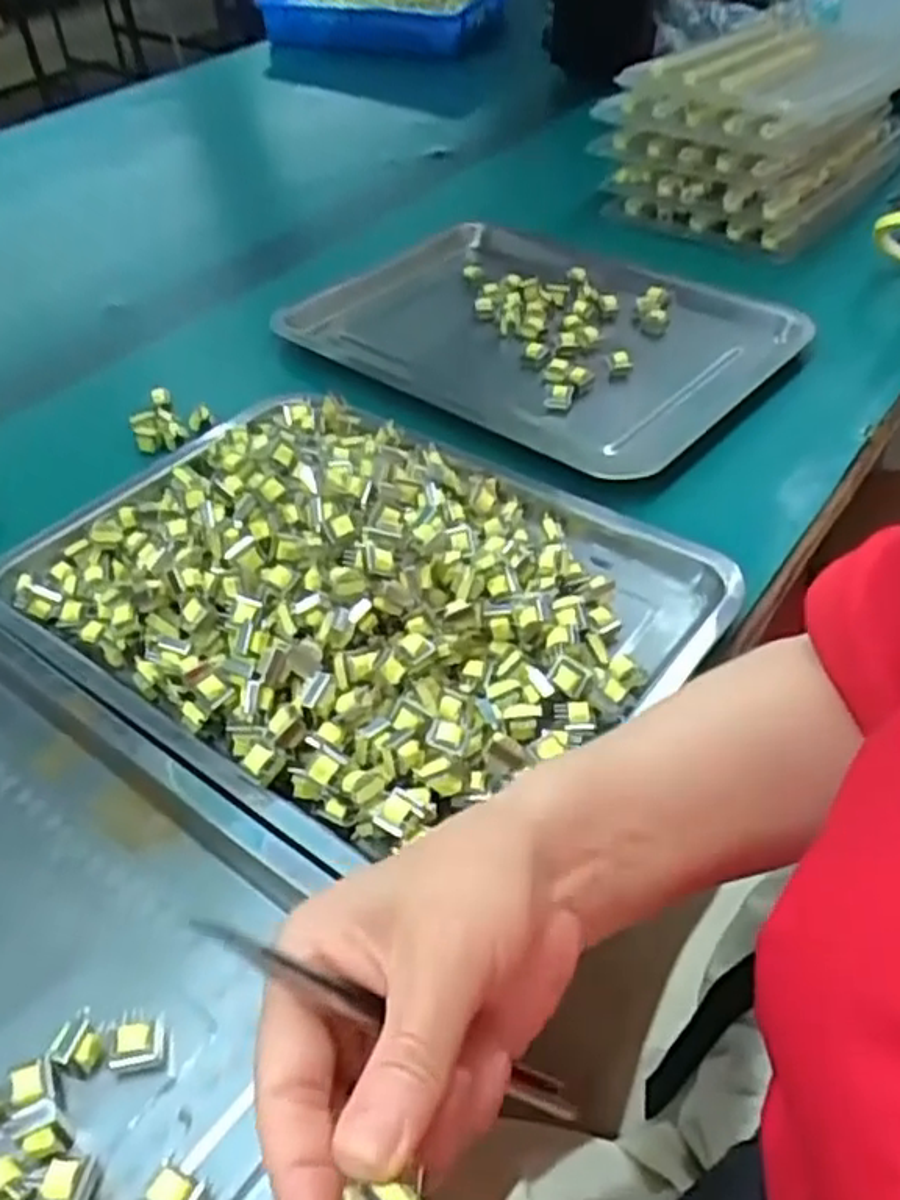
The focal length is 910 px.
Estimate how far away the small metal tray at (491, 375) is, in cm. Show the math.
Opposite edges: (273, 317), (814, 334)
Physical span: about 46.6 cm
Span in the image = sqrt((814 - 273)^2 + (334 - 317)^2) = 541 px
Distance = focal length * physical span / span in the image = 910 * 46.6 / 541 = 78.4 cm
